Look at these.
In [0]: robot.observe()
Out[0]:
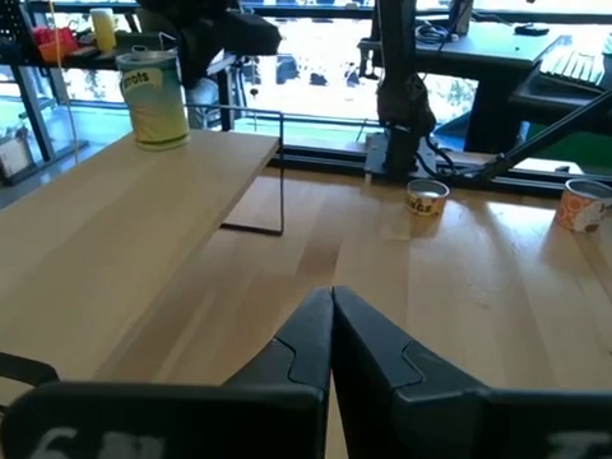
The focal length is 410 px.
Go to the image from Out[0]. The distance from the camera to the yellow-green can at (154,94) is 46 centimetres.
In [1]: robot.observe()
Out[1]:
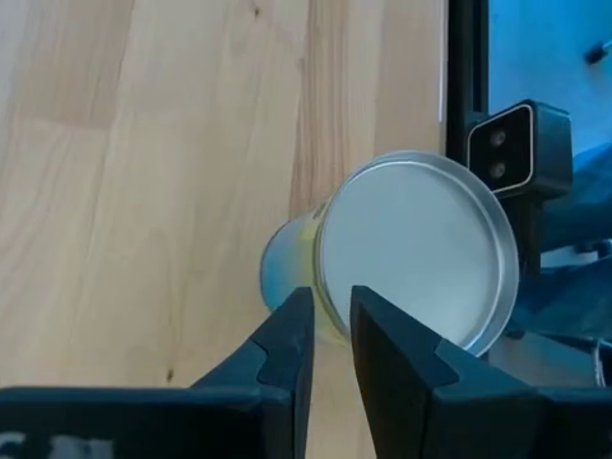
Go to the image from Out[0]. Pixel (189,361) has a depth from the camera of 41 centimetres.
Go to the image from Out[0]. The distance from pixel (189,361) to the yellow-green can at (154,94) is 29 centimetres.
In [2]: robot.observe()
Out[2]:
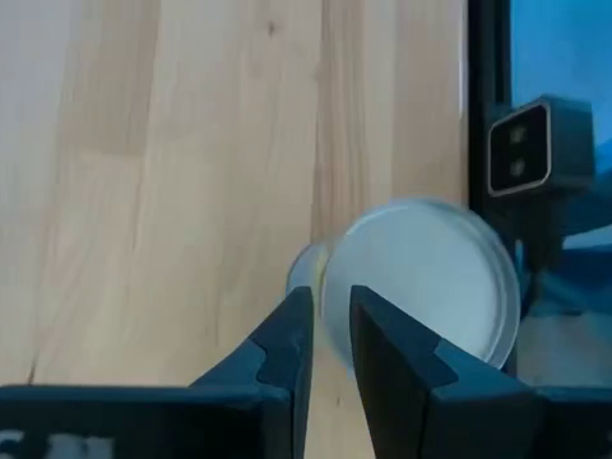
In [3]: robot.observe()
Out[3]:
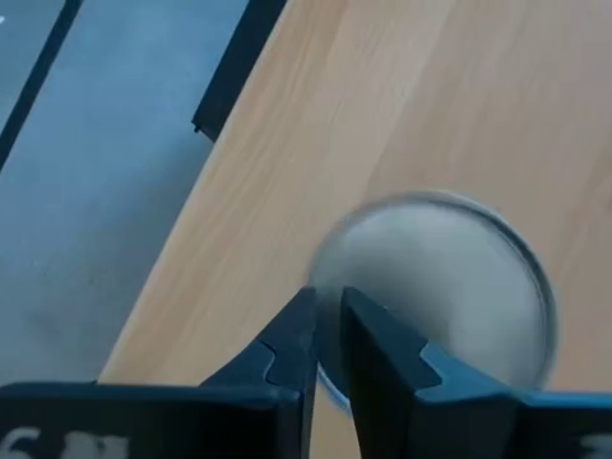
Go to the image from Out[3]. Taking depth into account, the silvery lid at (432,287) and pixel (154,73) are 151 centimetres apart.
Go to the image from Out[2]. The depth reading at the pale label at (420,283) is 13 centimetres.
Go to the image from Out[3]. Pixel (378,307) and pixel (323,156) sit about 14 centimetres from each other.
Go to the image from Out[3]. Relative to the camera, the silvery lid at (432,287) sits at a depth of 11 centimetres.
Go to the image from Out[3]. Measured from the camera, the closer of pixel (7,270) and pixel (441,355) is pixel (441,355).
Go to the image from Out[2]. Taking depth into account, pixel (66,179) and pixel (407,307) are 19 centimetres apart.
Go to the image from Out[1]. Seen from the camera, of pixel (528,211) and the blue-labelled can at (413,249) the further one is pixel (528,211).
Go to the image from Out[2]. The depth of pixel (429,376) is 6 centimetres.
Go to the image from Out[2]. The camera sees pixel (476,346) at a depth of 14 centimetres.
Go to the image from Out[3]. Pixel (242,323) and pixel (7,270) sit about 157 centimetres from each other.
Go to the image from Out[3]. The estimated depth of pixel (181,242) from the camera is 23 centimetres.
